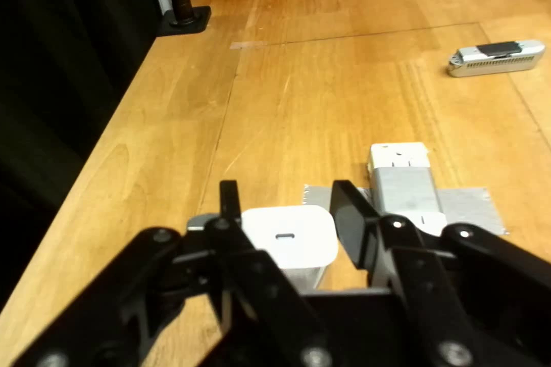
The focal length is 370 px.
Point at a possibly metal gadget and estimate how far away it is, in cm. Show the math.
Position in the image: (495, 59)
Endpoints: (494, 42), (497, 73)
Apparent size = sqrt((497 - 494)^2 + (73 - 42)^2) = 31 px
True size ≈ 3.3 cm
Depth = focal length * true size / apparent size = 370 * 3.3 / 31 = 39.4 cm
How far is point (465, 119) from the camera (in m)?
0.380
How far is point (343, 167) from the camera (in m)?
0.365
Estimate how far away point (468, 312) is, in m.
0.116
